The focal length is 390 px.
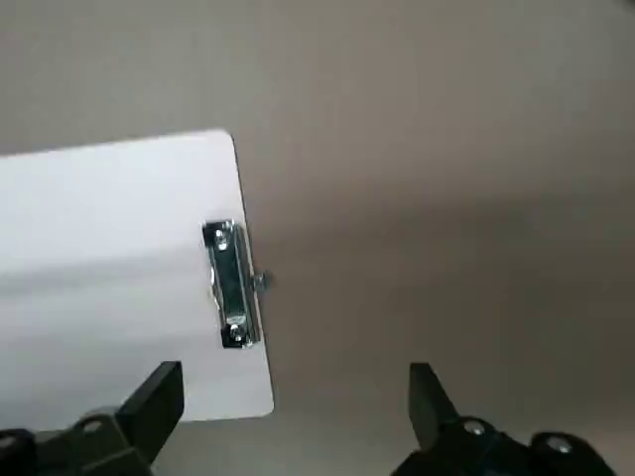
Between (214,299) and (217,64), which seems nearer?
(217,64)

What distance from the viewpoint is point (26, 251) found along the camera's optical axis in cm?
28.4

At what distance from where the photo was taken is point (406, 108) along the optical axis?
0.254 metres

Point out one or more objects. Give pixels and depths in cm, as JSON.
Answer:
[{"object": "clip", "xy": [230, 284], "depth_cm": 27.6}]

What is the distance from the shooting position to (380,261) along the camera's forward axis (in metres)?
0.278

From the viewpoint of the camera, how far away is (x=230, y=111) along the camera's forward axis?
0.258 m

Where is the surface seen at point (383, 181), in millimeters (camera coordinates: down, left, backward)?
(-42, -44, -265)

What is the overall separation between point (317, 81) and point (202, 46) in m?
0.078

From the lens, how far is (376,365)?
29.7 cm

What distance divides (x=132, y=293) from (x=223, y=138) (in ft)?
0.445

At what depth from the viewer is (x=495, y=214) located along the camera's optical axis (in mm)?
268

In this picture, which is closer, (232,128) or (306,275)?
(232,128)

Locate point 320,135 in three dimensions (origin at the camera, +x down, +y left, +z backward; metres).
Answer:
(-0.073, -0.001, -0.260)

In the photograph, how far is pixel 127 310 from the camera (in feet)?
0.959

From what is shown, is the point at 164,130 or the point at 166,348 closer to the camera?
the point at 164,130

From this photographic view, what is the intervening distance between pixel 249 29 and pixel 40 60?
14.2cm

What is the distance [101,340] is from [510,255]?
0.315 m

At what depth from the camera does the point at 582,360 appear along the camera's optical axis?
0.291 meters
